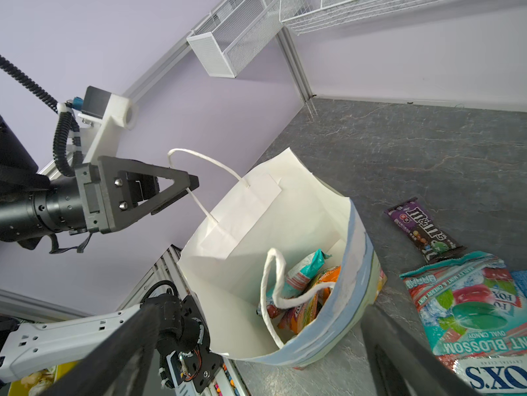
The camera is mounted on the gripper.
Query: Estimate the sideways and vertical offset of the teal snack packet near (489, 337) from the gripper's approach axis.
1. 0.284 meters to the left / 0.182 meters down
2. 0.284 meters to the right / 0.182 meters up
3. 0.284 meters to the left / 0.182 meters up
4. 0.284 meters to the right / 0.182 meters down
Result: 4
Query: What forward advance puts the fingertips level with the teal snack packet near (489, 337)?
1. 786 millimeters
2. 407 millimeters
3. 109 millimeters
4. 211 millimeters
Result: 3
